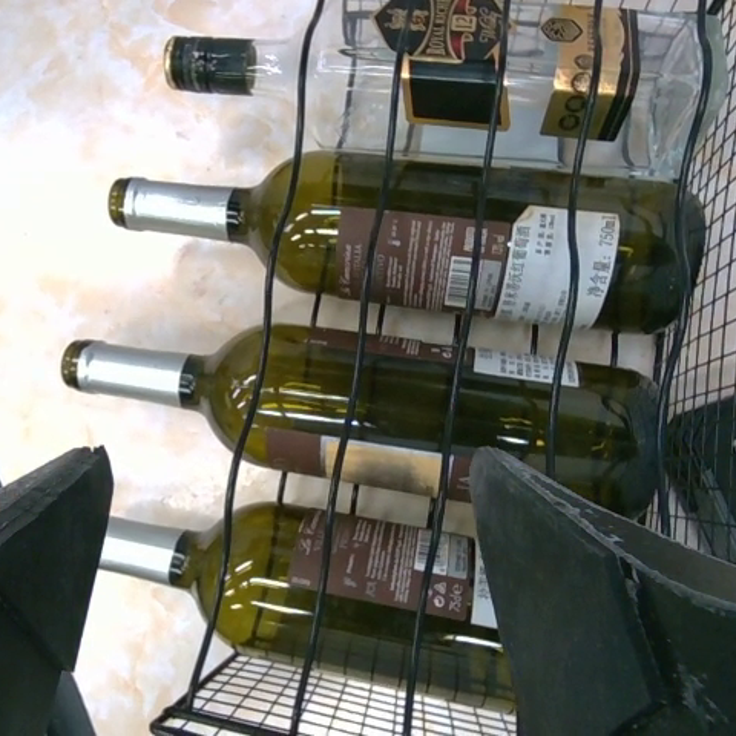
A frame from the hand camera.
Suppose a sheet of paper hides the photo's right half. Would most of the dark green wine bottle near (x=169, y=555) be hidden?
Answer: No
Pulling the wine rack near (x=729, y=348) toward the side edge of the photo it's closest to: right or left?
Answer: Right
